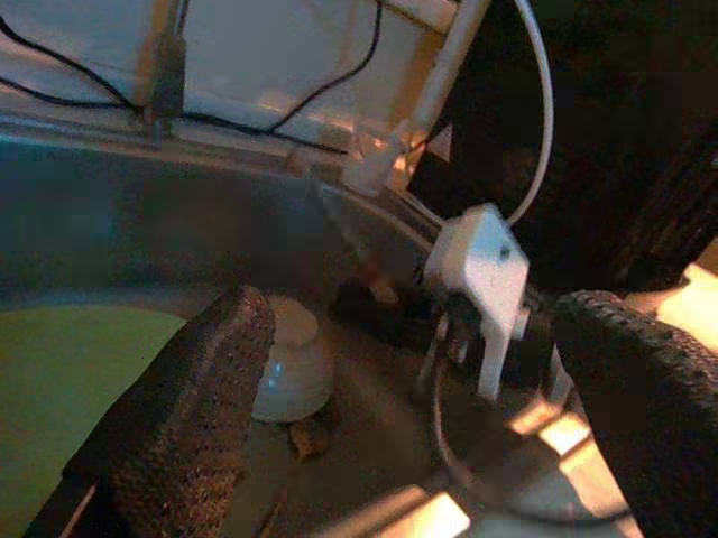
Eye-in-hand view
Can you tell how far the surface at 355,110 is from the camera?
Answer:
62.9 centimetres
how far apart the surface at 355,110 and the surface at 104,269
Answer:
38.1 centimetres
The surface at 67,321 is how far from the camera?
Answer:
39.4 centimetres
